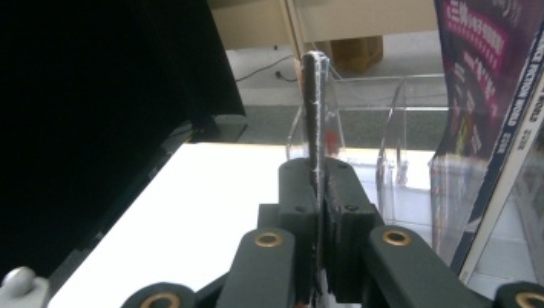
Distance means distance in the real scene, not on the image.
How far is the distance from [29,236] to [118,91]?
642 millimetres

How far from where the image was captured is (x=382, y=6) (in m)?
1.418

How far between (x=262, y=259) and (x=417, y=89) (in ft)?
1.129

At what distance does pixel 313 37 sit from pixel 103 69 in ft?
3.125

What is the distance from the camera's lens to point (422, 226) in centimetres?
34.4

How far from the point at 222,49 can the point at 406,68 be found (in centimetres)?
105.8

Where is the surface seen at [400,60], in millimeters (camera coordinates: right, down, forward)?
(765, -554, 1963)

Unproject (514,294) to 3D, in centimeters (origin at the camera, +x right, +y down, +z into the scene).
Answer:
(4.0, 2.3, 5.3)

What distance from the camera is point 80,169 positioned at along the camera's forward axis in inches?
50.63

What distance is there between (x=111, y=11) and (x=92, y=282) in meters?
1.256

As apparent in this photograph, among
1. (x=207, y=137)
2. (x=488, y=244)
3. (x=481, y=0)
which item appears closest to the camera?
(x=481, y=0)

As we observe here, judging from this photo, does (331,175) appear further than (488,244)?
No

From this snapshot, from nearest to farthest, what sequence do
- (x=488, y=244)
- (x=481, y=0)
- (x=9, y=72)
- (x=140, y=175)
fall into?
(x=481, y=0) → (x=488, y=244) → (x=9, y=72) → (x=140, y=175)

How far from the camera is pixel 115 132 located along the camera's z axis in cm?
142.4

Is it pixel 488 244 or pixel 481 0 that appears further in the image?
pixel 488 244

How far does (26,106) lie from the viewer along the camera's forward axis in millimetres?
1109

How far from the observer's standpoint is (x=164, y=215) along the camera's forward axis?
48.3 cm

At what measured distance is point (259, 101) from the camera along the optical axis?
2001 mm

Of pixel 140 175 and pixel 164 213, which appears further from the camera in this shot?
pixel 140 175

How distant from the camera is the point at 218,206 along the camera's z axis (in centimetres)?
46.6

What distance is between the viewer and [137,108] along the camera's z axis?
1.522 metres

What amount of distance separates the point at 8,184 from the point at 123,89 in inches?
22.33

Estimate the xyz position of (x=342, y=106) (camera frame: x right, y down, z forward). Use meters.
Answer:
(0.086, -0.057, 0.403)
